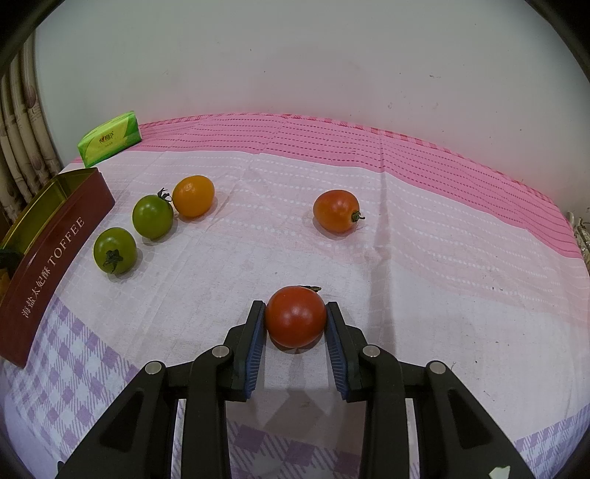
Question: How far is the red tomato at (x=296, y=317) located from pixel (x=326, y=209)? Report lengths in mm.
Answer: 86

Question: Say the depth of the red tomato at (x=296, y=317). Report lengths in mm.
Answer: 99

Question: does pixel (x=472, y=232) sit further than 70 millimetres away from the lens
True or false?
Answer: True

